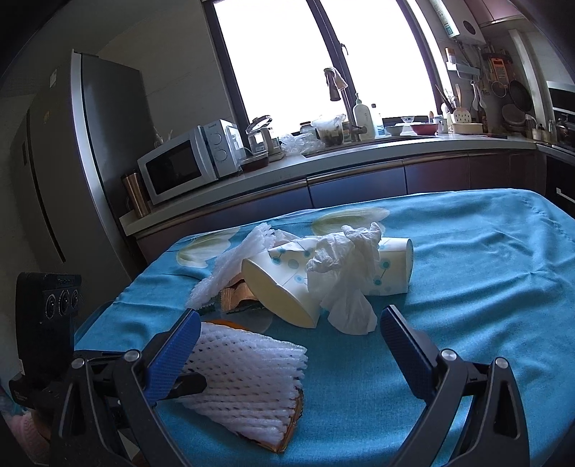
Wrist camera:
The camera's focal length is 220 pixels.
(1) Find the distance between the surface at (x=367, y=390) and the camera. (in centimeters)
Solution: Maybe 13 cm.
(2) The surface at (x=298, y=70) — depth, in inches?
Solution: Maybe 40 in.
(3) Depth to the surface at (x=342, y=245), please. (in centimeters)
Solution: Roughly 19 cm.
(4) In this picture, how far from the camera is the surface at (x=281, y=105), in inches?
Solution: Maybe 44 in.
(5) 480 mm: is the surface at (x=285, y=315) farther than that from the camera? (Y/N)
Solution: N
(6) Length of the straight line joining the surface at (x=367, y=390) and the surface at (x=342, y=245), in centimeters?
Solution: Best guess: 12 cm.
